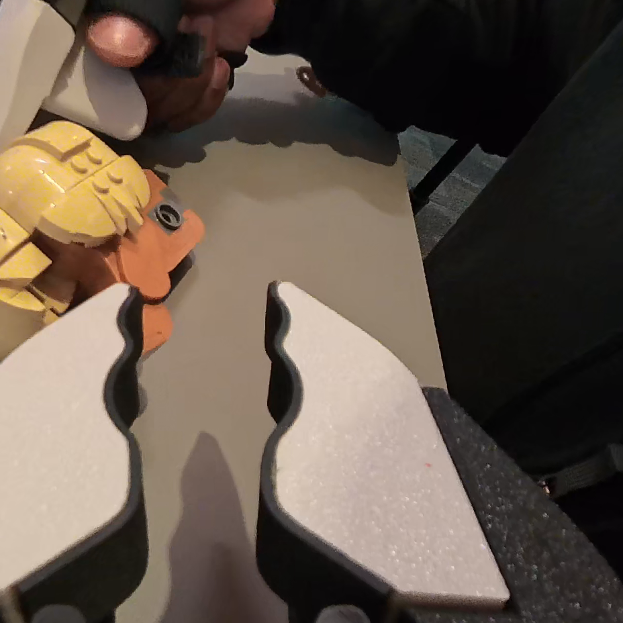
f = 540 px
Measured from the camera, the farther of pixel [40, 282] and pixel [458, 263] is pixel [458, 263].
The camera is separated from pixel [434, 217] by 76.2 inches.
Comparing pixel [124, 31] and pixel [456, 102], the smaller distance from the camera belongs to pixel [124, 31].
